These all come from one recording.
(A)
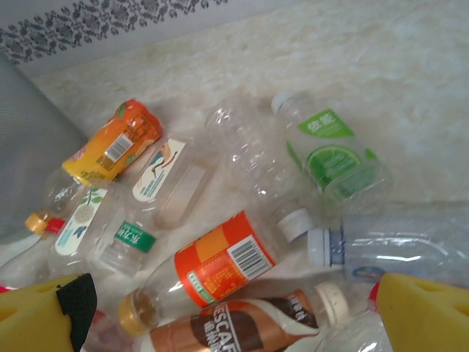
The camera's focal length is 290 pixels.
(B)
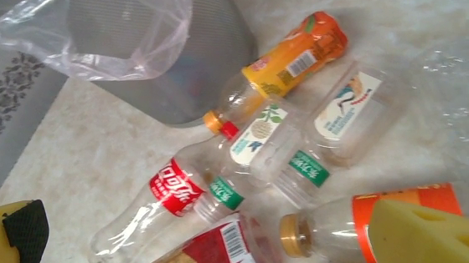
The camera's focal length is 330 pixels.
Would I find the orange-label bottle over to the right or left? right
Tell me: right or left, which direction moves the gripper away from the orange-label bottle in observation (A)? right
